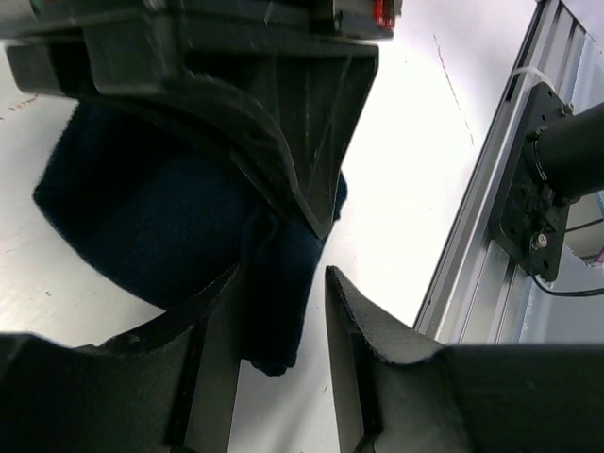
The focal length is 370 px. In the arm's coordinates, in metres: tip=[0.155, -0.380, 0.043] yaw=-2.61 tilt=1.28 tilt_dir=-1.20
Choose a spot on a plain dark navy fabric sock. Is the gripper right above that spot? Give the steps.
Plain dark navy fabric sock: pixel (158, 216)
Where the gripper would land: (279, 275)
Error right in the image ≈ -0.049 m
Error up in the image ≈ 0.022 m
Image right, in the arm's axes = (cos(yaw), sin(yaw)) = (cos(-2.61), sin(-2.61)) = (-0.862, -0.507)
Image up, in the arm's axes = (-sin(yaw), cos(yaw)) = (0.507, -0.862)
Move = error right × image right + error up × image up = -0.049 × (-0.862, -0.507) + 0.022 × (0.507, -0.862) = (0.053, 0.006) m
New position = tip + move = (0.155, -0.380) + (0.053, 0.006) = (0.208, -0.374) m
Distance to move = √(0.053² + 0.006²) = 0.053 m
Lined up (within 0.02 m)? 0.053 ≥ 0.02, so no
